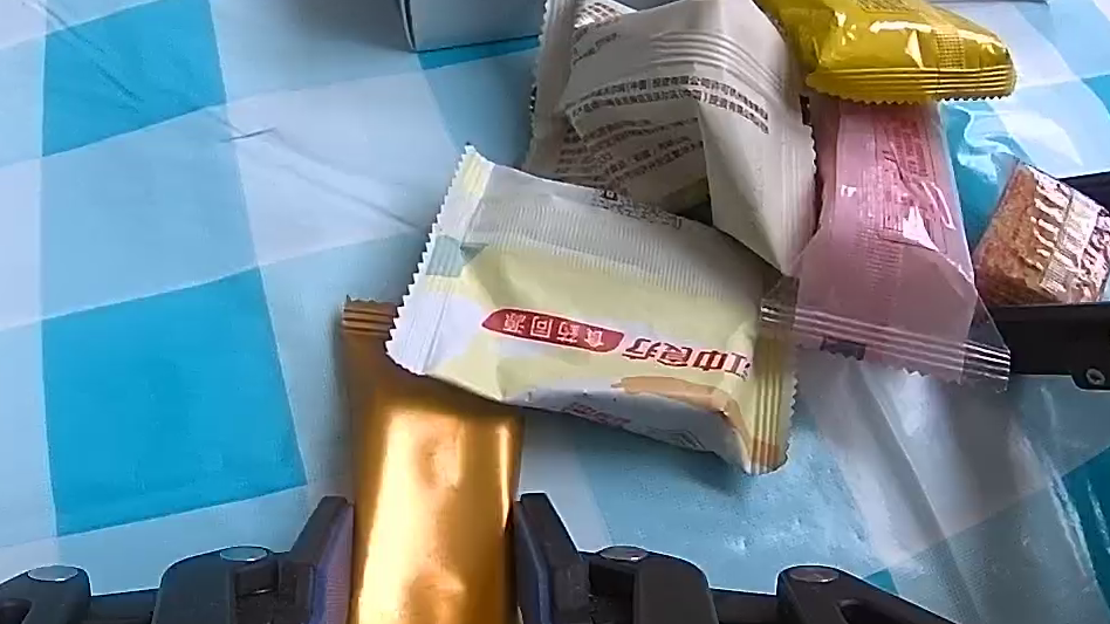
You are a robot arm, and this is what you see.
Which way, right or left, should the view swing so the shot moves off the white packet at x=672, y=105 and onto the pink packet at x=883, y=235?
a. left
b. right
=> b
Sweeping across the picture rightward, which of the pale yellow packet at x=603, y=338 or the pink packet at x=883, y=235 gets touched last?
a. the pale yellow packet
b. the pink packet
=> b
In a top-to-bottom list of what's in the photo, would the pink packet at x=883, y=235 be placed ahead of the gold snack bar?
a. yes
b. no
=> a
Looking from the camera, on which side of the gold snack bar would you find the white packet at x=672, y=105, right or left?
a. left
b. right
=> b
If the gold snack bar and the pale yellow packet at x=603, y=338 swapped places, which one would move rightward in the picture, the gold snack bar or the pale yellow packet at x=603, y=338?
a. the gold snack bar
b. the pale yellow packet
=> a
